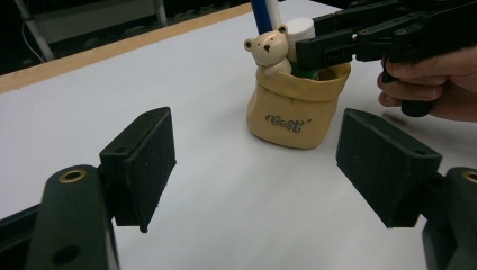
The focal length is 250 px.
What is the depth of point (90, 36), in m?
1.822
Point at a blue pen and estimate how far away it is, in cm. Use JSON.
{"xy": [262, 19], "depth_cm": 19.5}
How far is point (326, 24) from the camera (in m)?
0.208
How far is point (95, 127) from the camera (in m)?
0.257
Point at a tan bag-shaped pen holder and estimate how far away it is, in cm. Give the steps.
Location: (294, 102)
Edges: (255, 88), (336, 109)
Span in the image = √((336 − 255)² + (109 − 88)²) = 84 px
Actual span ≈ 7.2 cm
Depth = focal length × actual span / span in the image = 250 × 7.2 / 84 = 21.4 cm
